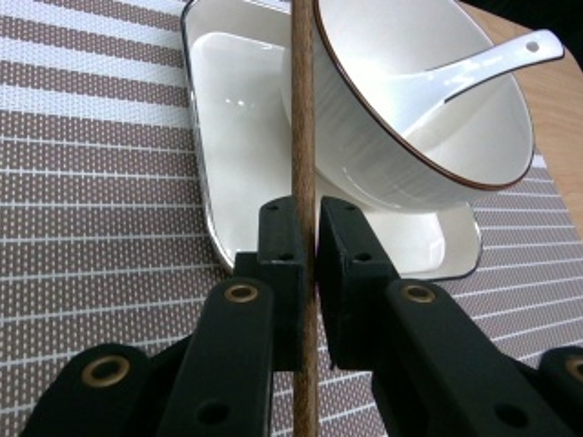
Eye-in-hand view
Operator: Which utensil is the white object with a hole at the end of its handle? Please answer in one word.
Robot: Spoon
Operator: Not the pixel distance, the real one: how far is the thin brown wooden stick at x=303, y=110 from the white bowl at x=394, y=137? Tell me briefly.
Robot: Best guess: 3.6 cm.
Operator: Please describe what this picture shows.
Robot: A black gripper holds a thin brown wooden stick in front of white tableware and a spoon arranged on a woven mat.
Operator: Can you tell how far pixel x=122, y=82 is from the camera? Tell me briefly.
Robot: 16.4 cm or so.
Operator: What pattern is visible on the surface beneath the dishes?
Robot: Brown and white stripes
